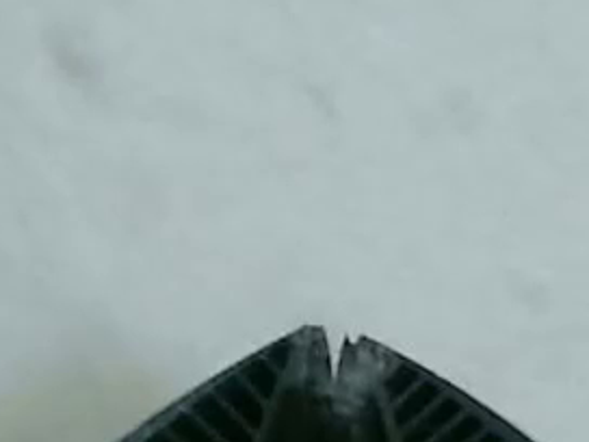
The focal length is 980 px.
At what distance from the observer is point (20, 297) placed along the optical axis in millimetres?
209

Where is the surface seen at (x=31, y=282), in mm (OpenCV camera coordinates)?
(-55, 13, 210)

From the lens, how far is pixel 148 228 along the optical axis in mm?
215

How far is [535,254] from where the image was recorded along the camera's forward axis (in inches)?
8.82

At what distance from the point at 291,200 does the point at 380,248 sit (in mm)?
23

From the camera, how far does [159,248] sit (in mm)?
214

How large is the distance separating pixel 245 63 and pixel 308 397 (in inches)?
4.55

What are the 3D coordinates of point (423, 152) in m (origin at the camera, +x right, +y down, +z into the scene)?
(0.030, -0.016, 0.226)

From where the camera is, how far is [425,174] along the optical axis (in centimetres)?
22.5

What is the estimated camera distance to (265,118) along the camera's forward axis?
0.733 feet

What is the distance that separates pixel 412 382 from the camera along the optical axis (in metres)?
0.123

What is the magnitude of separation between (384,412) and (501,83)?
13.4 centimetres

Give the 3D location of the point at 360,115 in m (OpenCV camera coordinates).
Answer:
(0.015, -0.024, 0.226)

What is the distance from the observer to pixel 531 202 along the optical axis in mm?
227

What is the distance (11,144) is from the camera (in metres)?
0.216
